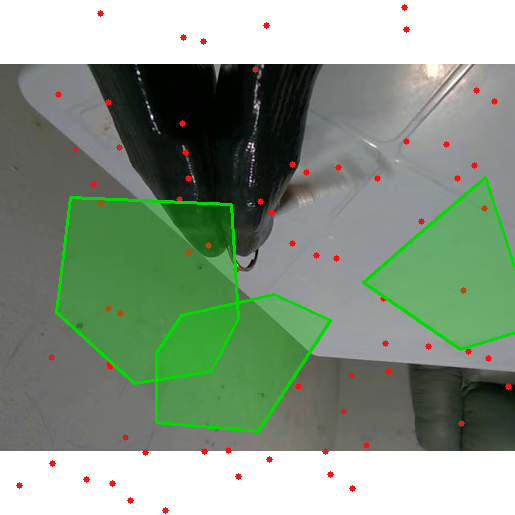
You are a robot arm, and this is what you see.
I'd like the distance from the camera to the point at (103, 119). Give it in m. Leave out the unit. 0.23
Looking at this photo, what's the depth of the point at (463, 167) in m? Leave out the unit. 0.22
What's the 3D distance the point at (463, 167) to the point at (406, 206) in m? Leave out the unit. 0.05
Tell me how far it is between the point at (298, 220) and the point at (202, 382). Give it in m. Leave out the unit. 0.51
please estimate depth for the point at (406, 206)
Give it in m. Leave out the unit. 0.26
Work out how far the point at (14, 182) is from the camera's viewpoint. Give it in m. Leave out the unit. 0.38
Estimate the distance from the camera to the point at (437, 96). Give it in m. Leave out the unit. 0.18
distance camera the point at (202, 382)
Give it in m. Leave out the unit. 0.69
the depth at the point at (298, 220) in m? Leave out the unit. 0.30
